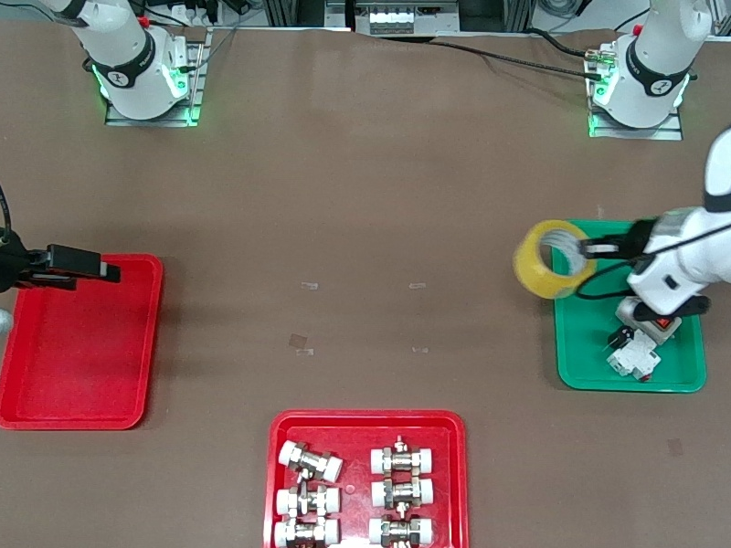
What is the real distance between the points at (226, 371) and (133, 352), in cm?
17.5
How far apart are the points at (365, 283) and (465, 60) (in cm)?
56.5
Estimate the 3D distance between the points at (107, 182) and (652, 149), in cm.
113.4
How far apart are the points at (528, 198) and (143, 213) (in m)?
0.778
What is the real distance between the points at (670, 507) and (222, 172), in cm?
105.8
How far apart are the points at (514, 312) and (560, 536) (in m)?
0.403
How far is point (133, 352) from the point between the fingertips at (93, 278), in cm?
34.7
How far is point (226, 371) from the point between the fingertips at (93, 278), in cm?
35.8
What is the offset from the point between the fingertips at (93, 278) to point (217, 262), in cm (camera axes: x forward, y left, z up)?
38.6, -5.4, 6.3
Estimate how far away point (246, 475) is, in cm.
103.3
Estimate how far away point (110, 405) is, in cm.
107.1
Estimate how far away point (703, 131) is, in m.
1.258
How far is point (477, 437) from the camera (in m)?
1.054
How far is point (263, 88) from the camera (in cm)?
130.1
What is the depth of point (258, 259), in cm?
116.8
